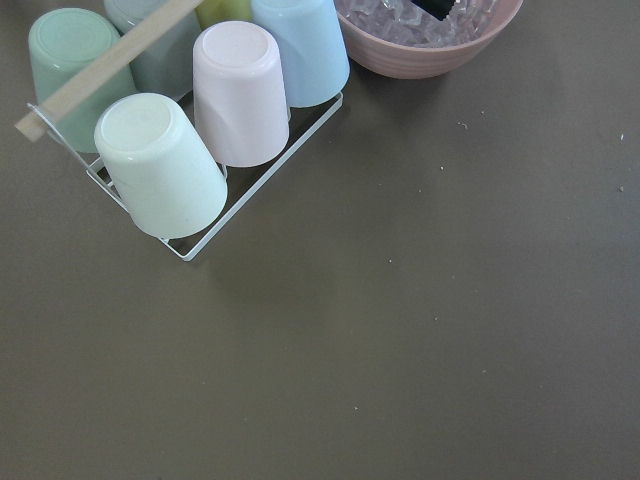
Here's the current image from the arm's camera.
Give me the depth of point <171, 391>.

around 39.0 cm

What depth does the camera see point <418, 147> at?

around 46.8 cm

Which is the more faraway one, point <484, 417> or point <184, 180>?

point <484, 417>

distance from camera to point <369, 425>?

around 38.9 cm

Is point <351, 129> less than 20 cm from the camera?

no

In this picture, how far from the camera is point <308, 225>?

around 43.9 cm

